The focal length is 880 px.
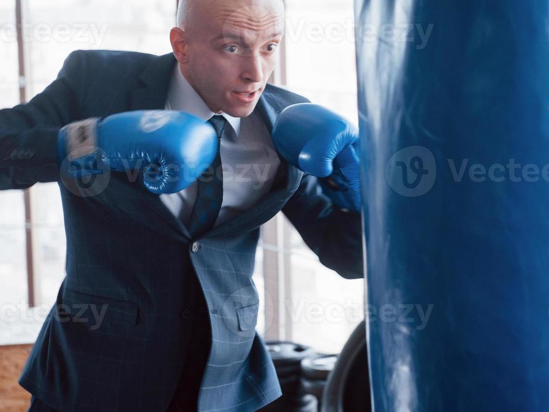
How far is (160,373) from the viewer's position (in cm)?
196

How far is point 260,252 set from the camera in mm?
5950

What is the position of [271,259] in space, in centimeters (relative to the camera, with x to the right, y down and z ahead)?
(-2, 35, 568)

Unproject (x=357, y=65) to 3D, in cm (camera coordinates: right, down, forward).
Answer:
(13, -21, 134)

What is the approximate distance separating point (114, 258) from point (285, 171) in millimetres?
431

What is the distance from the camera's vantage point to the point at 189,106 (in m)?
1.99

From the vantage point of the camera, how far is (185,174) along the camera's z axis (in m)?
1.67

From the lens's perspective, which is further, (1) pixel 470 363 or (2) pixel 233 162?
(2) pixel 233 162

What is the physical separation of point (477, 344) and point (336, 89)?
162 inches

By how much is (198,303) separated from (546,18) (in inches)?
43.1

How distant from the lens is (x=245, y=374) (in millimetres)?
2099

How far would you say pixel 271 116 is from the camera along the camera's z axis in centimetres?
208

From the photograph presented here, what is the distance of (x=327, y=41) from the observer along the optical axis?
5.23 metres

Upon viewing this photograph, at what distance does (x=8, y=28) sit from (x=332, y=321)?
279cm

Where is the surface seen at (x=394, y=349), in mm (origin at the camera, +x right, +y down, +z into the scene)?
(176, 211, 1295)

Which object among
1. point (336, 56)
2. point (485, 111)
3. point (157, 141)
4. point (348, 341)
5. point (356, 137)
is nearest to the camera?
point (485, 111)

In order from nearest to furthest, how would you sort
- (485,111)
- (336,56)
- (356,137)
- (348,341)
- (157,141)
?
(485,111) → (157,141) → (356,137) → (348,341) → (336,56)

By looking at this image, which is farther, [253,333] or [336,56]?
[336,56]

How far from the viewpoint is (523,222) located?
1159mm

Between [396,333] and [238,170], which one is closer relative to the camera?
[396,333]

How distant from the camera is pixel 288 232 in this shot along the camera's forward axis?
5.65 meters

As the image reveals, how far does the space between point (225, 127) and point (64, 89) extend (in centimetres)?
38

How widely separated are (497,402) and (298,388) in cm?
371
